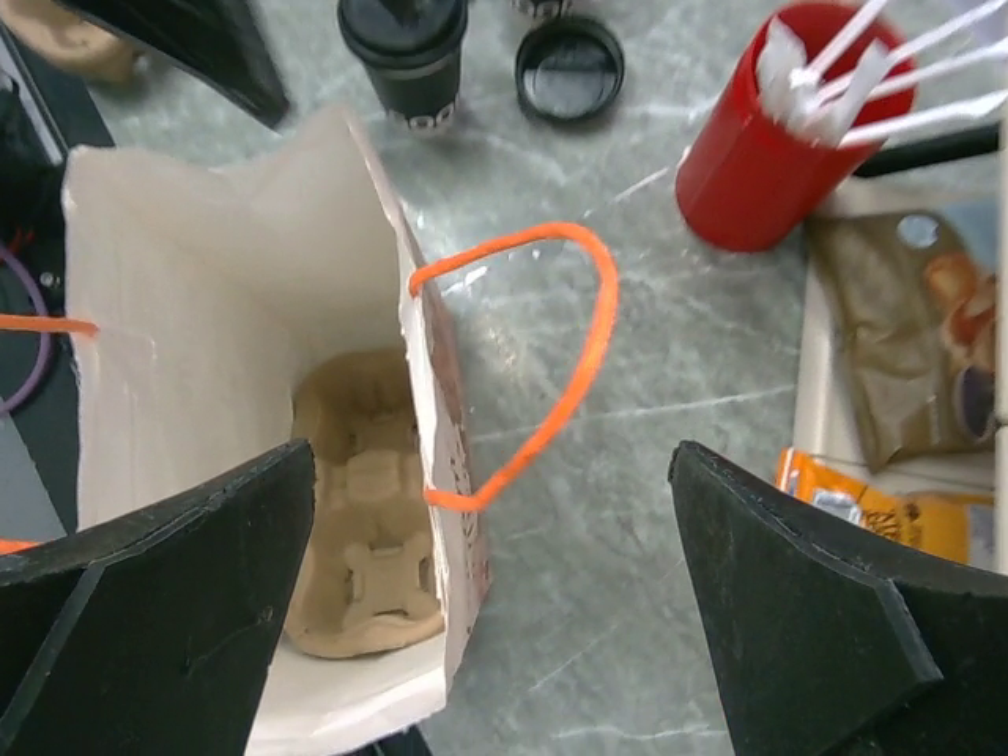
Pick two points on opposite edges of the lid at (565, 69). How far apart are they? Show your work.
Physical size: about 9.0 cm
Opposite edges: (515, 69), (622, 69)
Apparent size = 622 - 515 = 107 px
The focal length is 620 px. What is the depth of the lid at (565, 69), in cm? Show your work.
Depth = focal length * physical size / apparent size = 620 * 9.0 / 107 = 52.1 cm
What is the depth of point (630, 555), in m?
0.46
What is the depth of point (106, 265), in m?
0.24
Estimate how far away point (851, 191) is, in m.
0.49
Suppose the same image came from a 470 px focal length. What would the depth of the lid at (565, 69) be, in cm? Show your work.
Depth = focal length * physical size / apparent size = 470 * 9.0 / 107 = 39.5 cm
